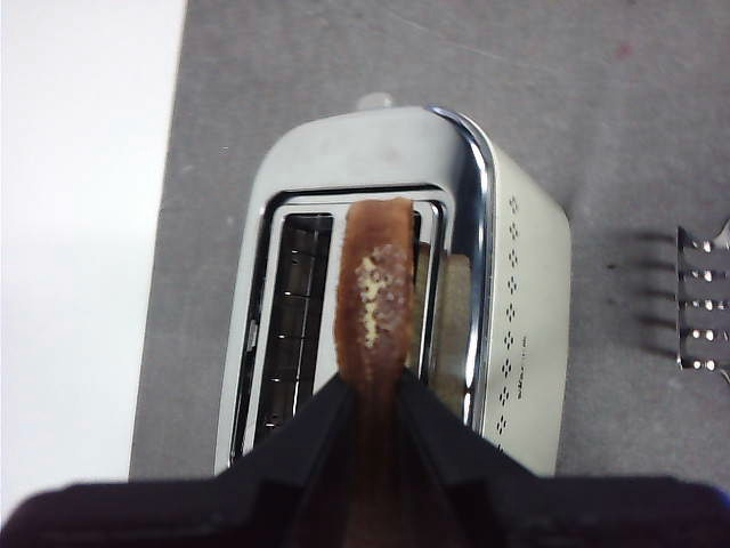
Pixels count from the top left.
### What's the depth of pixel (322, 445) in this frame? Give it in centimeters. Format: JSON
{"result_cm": 9.0}

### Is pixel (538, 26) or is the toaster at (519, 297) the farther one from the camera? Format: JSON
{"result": "pixel (538, 26)"}

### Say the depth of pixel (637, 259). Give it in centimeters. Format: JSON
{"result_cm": 35.8}

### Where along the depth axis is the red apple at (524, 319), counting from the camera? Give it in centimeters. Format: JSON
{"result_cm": null}

